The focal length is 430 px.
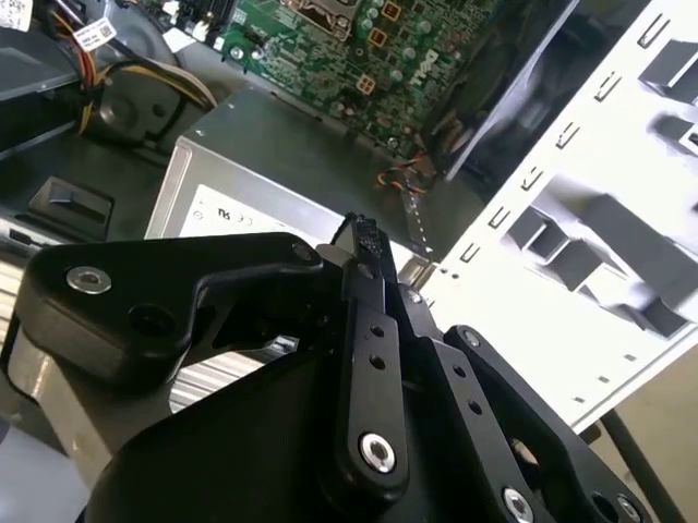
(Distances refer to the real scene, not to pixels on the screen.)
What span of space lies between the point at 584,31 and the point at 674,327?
349 mm

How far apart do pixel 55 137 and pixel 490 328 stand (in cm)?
42.2

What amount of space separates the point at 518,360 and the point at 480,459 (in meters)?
0.453

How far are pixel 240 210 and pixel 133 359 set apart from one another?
0.161m

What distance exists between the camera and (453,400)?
0.081m

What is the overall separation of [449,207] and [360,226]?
0.109 meters

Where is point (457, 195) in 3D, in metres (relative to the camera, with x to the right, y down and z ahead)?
(0.062, -0.037, 0.242)

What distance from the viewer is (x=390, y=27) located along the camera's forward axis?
11.77 inches

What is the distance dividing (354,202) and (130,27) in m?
0.221

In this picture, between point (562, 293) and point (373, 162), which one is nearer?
point (373, 162)

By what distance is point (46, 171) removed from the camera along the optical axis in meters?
0.268

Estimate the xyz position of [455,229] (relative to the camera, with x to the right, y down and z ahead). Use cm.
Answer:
(5.4, -1.6, 21.9)

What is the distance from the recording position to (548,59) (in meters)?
0.182

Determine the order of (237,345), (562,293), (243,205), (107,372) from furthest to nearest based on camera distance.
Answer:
(562,293)
(243,205)
(237,345)
(107,372)

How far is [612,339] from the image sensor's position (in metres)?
0.467

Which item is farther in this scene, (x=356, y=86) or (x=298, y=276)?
(x=356, y=86)

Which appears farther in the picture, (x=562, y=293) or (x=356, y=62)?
(x=562, y=293)

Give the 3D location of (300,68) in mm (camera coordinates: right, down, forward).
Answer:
(-35, -141, 314)

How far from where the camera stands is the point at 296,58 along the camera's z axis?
1.020 ft

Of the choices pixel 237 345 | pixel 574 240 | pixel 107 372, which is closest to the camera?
pixel 107 372

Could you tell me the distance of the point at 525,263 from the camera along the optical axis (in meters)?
0.410

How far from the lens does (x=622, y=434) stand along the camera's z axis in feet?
4.763

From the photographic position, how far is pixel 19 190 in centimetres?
23.7
